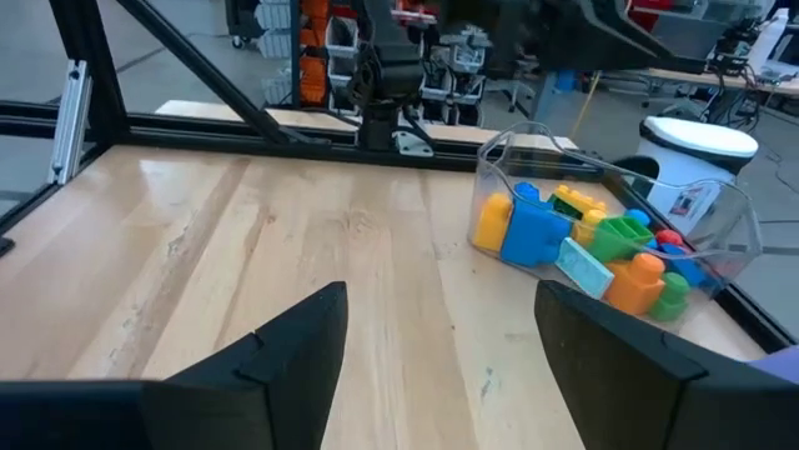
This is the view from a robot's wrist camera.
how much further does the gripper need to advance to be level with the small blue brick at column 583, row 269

~27.1 cm

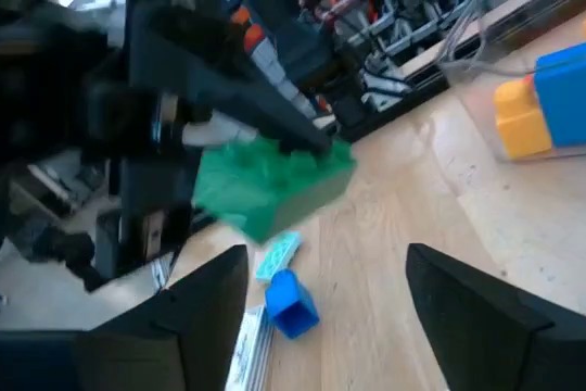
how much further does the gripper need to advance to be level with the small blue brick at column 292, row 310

~14.5 cm

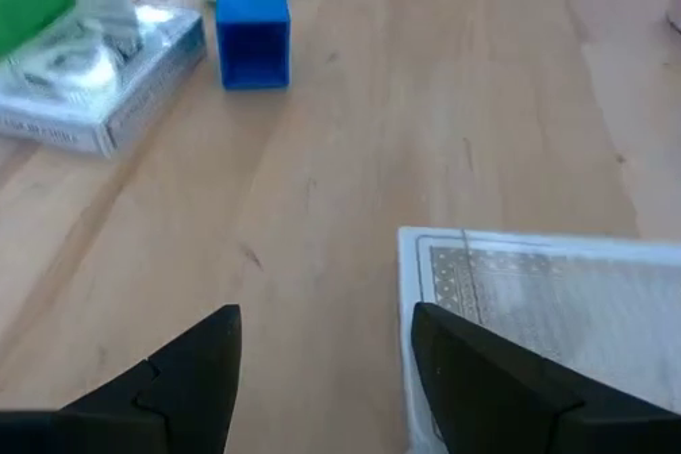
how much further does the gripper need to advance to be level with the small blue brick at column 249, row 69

~12.3 cm

